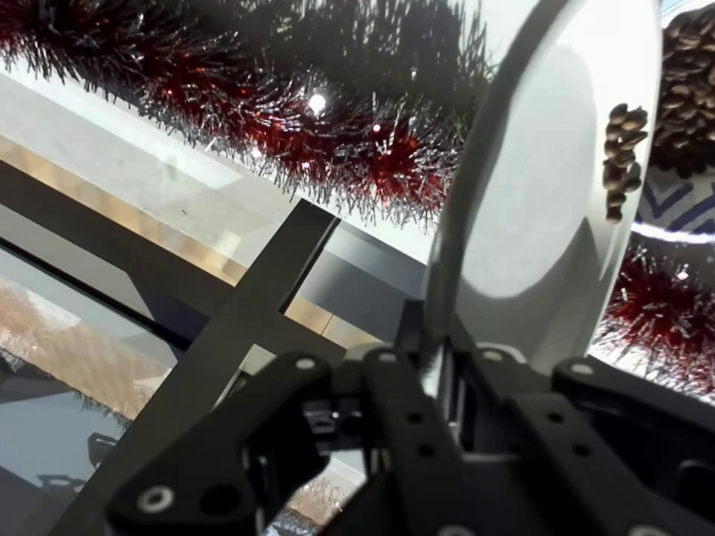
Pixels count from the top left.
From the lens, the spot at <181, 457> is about 92mm away.
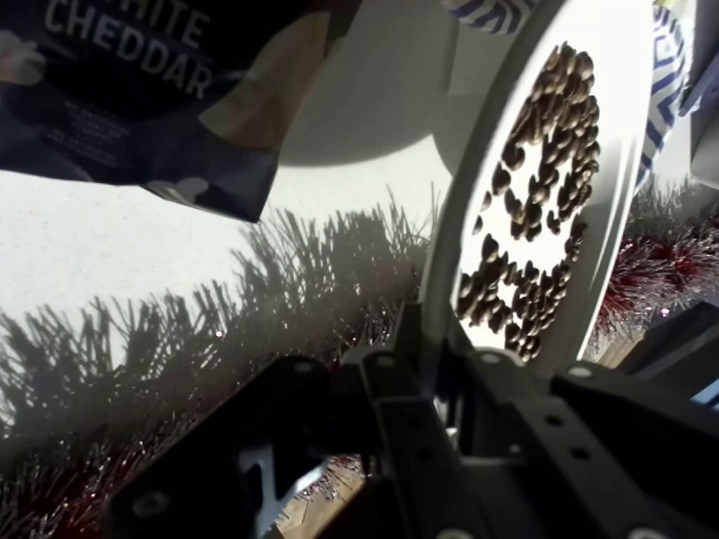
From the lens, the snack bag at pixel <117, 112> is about 143mm away.
